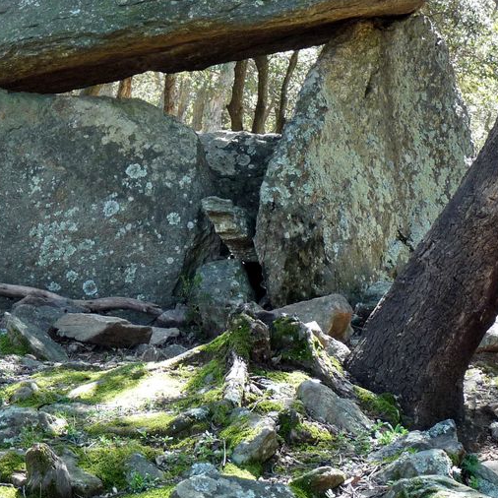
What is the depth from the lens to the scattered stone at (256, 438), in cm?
366.2
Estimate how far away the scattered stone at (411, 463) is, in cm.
343.9
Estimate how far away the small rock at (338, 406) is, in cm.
412.1
